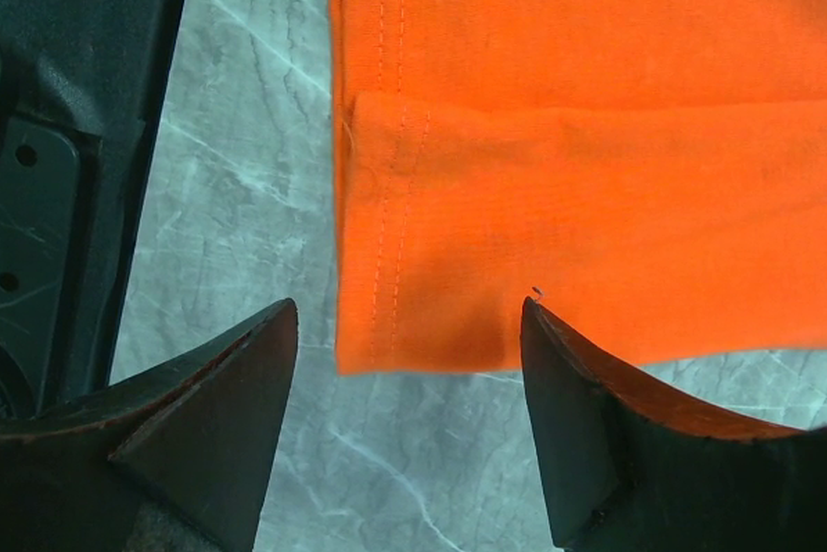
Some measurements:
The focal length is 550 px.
need to line the fingers up with the orange cloth at (x=594, y=111), which way, left or right? Use a full sentence.
To center on the orange cloth at (x=594, y=111), the arm must translate right.
If the gripper moves 8 cm in the direction it points, is it still short of the orange cloth at (x=594, y=111), or not? Yes or no?
no
